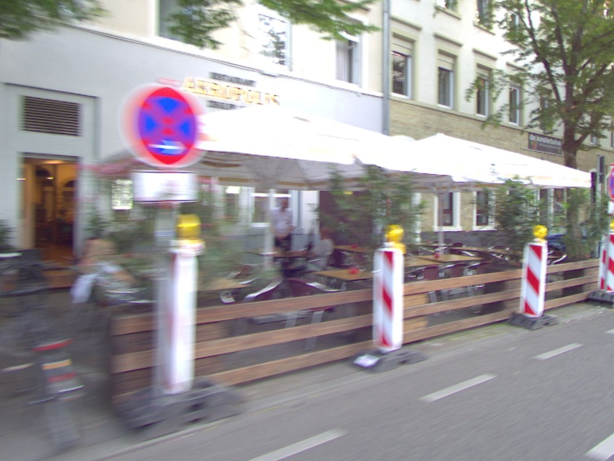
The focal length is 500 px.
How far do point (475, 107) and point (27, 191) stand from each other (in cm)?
1376

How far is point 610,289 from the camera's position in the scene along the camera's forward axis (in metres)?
8.82

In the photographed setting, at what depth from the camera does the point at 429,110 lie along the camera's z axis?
15526 mm

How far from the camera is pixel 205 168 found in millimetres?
8937

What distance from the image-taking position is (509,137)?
18.4 meters

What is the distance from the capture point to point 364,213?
212 inches

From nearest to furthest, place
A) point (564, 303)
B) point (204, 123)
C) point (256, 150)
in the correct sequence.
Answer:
1. point (204, 123)
2. point (256, 150)
3. point (564, 303)

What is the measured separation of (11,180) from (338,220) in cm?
640

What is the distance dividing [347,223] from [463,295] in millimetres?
4046

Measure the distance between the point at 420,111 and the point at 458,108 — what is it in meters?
1.95

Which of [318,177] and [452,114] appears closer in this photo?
[318,177]

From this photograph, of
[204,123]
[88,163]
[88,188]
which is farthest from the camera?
[88,188]

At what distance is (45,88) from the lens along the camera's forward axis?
9153mm

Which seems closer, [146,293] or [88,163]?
[88,163]

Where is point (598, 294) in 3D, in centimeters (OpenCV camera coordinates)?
(534, 113, 888)

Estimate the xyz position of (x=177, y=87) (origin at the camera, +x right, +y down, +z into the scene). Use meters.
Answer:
(-0.96, -1.03, 3.75)

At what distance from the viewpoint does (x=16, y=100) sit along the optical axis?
890 centimetres

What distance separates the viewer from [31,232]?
1136cm

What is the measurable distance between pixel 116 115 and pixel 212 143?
6008 millimetres

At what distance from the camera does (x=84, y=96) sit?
31.3 ft

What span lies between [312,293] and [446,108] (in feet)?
32.2

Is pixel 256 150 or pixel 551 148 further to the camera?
pixel 551 148

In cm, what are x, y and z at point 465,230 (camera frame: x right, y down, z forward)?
(546, 1, 1681)
